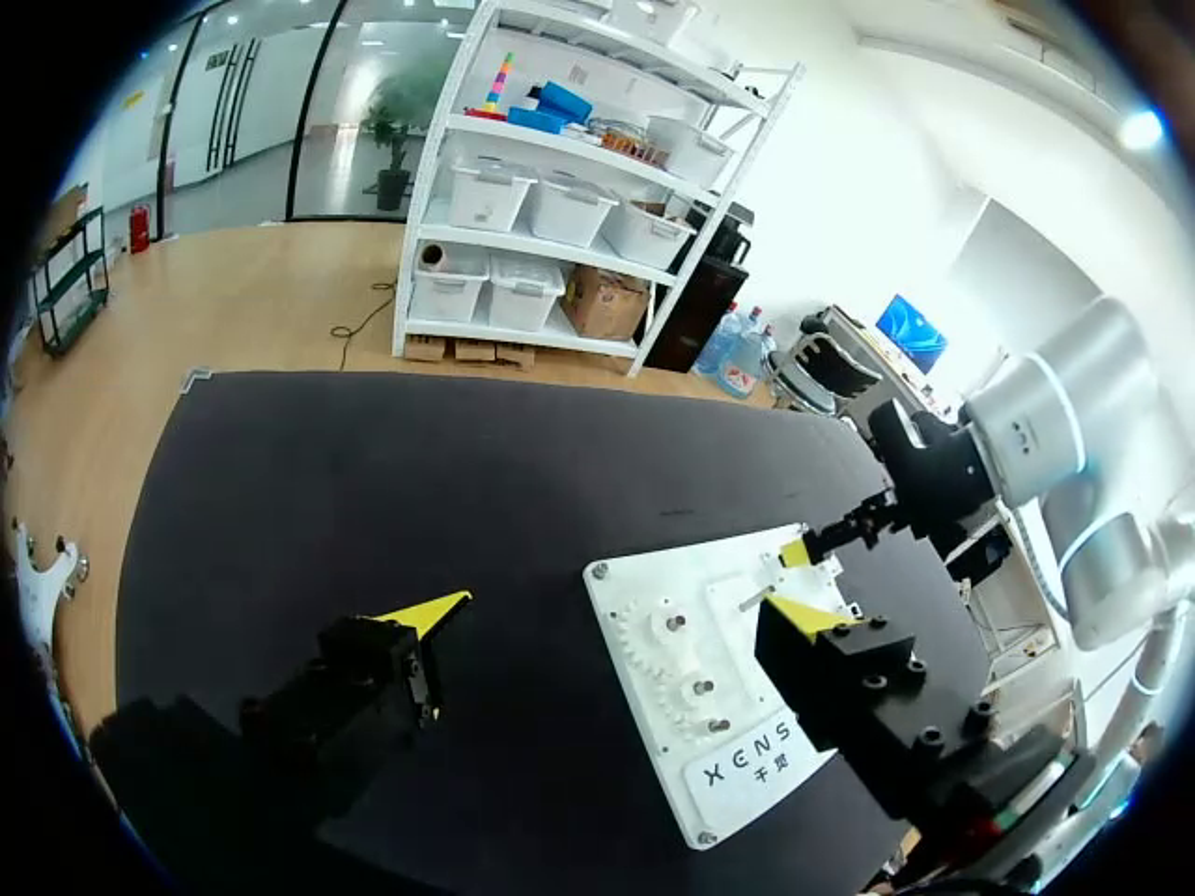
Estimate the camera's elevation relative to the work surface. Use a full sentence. The camera is 26.5 cm above the work surface.
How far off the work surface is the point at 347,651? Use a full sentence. The point at 347,651 is 17.8 cm above the work surface.
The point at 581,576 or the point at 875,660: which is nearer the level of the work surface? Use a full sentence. Of the point at 581,576 and the point at 875,660, the point at 581,576 is lower.
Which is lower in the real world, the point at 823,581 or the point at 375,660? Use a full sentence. Of the point at 823,581 and the point at 375,660, the point at 823,581 is lower.
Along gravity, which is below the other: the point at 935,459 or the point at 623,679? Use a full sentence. The one that's lower is the point at 623,679.
